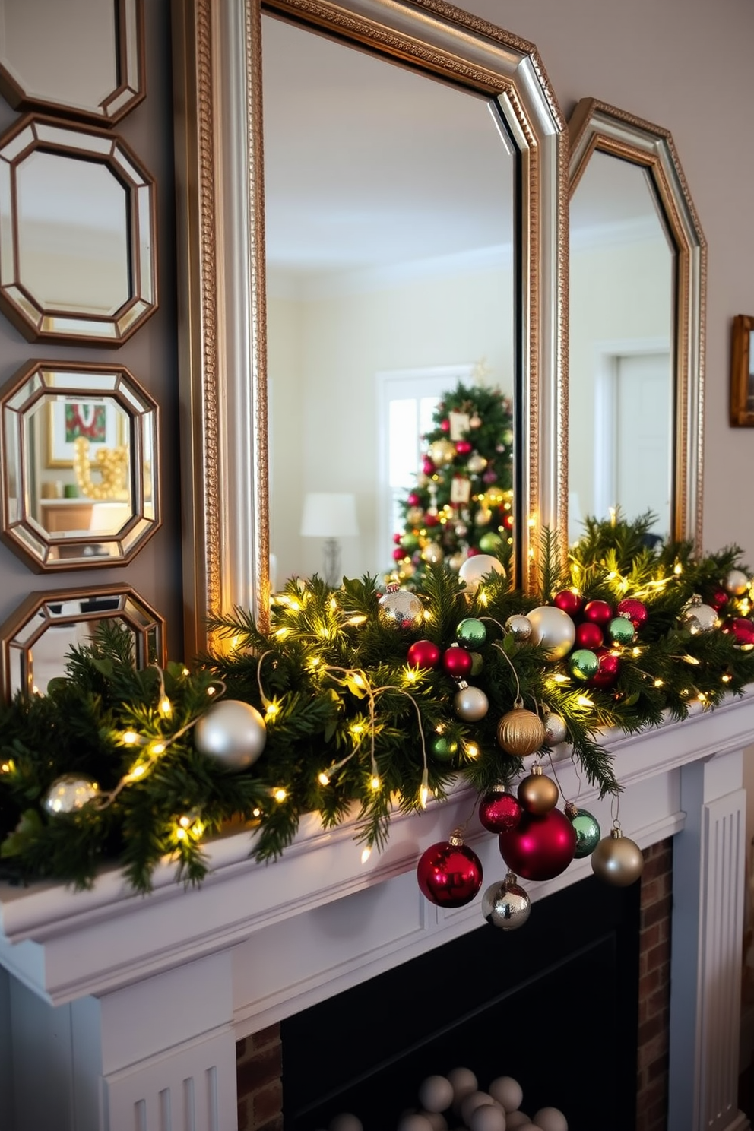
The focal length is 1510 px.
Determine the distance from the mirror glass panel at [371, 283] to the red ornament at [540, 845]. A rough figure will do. 0.8 m
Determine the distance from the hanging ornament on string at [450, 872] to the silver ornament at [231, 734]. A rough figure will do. 0.4 m
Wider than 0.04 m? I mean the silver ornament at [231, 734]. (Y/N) Y
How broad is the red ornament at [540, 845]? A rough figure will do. 0.1 m
